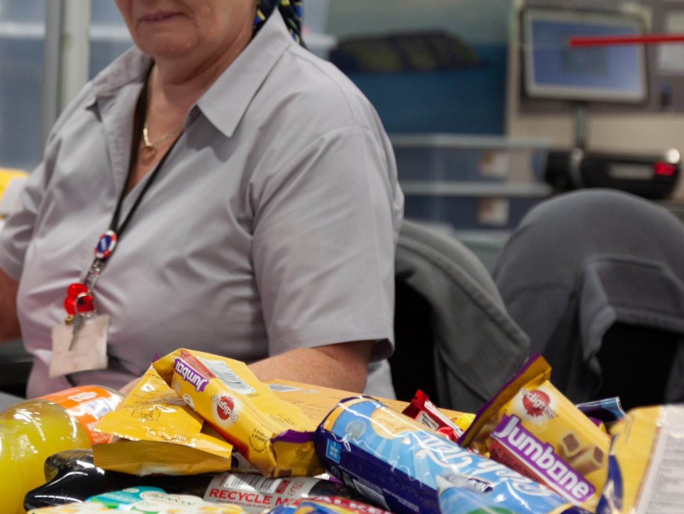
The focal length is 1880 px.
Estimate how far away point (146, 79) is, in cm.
213.7
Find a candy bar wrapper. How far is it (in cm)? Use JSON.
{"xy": [420, 466], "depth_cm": 129.1}
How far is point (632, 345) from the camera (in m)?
2.30
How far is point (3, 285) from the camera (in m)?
2.22
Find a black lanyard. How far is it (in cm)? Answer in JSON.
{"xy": [117, 228], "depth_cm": 198.3}
